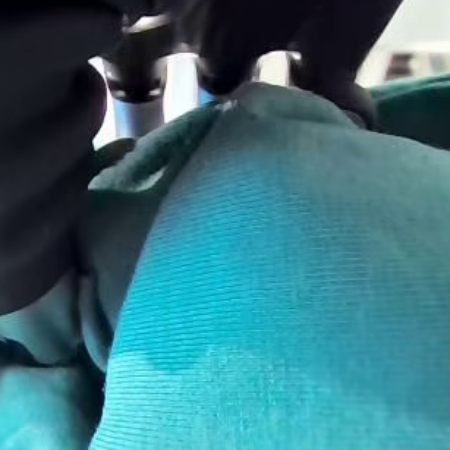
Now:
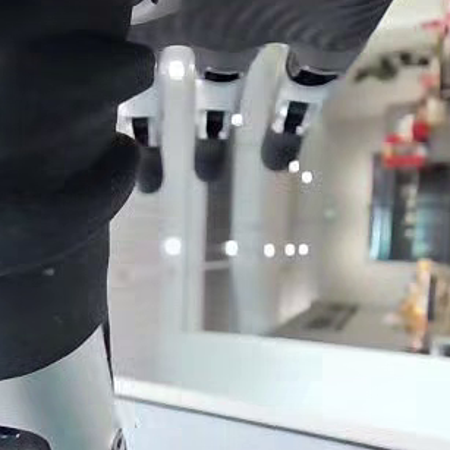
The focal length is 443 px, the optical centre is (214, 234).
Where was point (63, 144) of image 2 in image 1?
on the gripper
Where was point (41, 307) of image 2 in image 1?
on the gripper
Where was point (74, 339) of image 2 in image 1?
on the gripper
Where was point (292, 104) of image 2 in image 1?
moved
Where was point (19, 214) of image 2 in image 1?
on the gripper
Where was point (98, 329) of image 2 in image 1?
on the gripper
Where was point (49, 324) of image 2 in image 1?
on the gripper
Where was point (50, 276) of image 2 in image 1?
on the gripper
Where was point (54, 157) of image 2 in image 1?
on the gripper
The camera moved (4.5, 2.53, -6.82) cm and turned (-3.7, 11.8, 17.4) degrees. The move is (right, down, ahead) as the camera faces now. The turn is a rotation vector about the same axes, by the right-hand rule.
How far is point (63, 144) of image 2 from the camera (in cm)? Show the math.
Match in image 1: it moves with the camera, so can't triangulate
Estimated depth: about 6.3 cm
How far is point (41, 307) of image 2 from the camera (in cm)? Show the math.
Match in image 1: it moves with the camera, so can't triangulate
Estimated depth: about 7.5 cm
